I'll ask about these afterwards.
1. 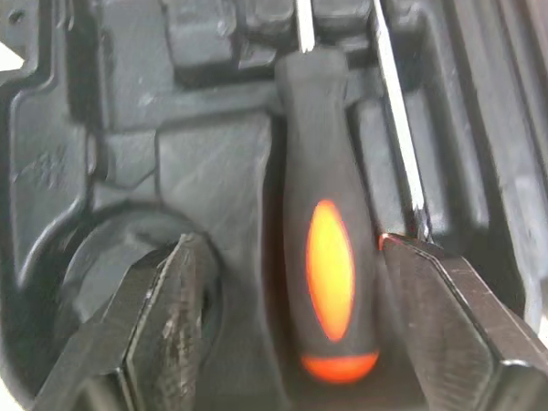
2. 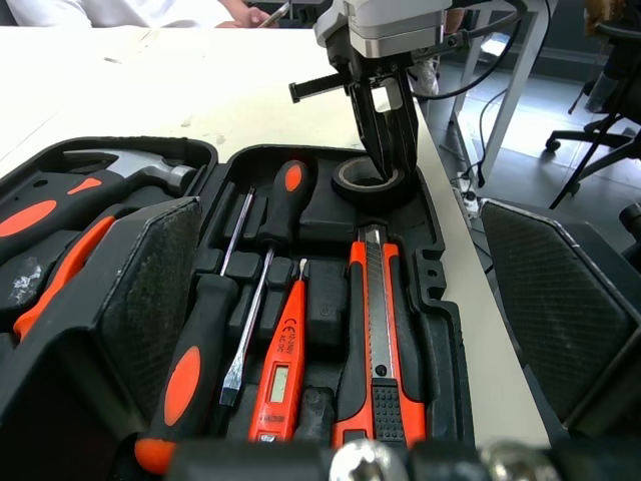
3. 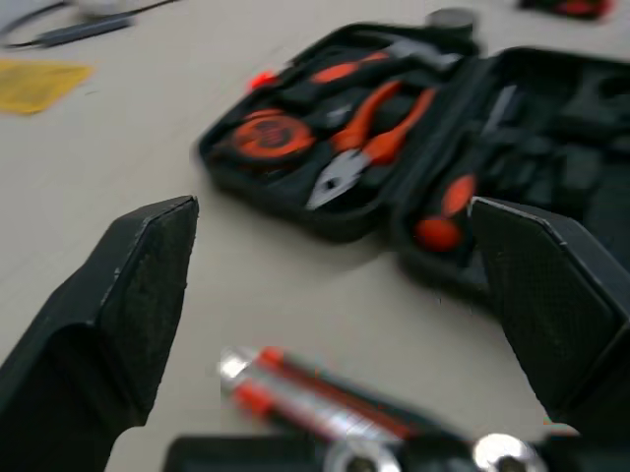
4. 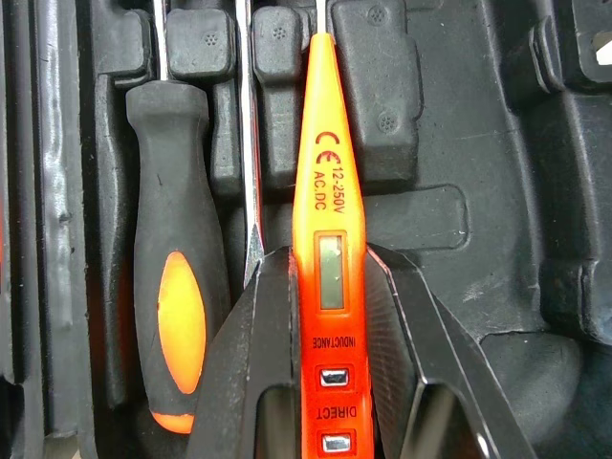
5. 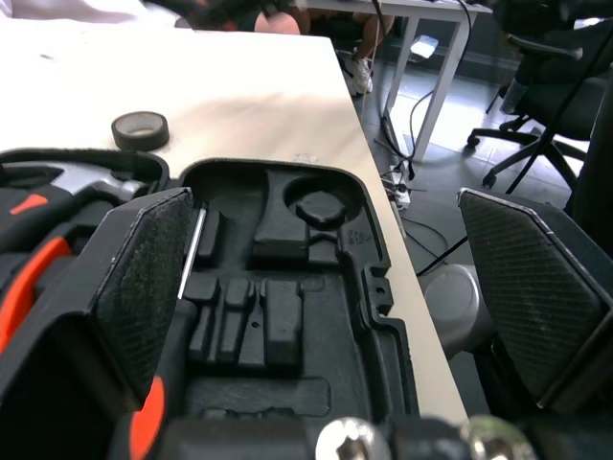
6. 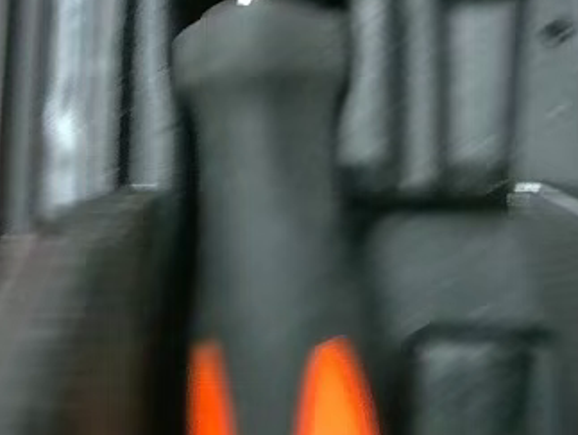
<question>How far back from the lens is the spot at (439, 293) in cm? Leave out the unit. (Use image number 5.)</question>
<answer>40.3</answer>
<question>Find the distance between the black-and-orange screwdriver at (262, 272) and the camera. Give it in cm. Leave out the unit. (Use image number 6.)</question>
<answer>9.5</answer>
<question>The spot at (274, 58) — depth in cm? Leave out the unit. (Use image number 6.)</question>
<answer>9.9</answer>
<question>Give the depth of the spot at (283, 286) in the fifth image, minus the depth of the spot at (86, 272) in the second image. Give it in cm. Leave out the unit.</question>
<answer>15.7</answer>
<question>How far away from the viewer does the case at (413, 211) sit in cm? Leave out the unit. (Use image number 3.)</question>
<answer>22.1</answer>
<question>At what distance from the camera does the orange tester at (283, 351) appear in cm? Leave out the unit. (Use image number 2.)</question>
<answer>17.9</answer>
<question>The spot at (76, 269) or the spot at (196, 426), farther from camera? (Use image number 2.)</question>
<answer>spot at (76, 269)</answer>
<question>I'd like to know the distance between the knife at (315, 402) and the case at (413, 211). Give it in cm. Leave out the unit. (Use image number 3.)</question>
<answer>11.6</answer>
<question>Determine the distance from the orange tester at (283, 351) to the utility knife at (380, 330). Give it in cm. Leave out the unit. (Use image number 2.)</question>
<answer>4.7</answer>
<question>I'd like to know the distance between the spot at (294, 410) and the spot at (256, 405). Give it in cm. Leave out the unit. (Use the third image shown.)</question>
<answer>1.8</answer>
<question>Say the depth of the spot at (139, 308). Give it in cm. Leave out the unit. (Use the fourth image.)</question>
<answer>9.4</answer>
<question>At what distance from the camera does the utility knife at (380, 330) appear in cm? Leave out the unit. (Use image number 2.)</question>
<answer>19.0</answer>
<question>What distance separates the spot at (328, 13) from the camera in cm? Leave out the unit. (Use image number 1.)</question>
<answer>11.1</answer>
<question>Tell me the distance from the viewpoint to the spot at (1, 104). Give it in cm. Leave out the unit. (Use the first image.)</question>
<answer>10.8</answer>
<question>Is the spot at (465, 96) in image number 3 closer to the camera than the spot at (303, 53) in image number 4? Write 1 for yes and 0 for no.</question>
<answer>0</answer>
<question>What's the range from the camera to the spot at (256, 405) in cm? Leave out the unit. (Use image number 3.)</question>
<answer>16.8</answer>
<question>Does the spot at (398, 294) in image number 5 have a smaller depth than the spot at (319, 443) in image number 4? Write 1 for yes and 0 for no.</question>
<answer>0</answer>
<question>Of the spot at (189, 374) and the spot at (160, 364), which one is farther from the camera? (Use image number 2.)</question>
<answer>spot at (189, 374)</answer>
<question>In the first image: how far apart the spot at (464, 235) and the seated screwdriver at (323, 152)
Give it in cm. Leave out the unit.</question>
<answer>4.6</answer>
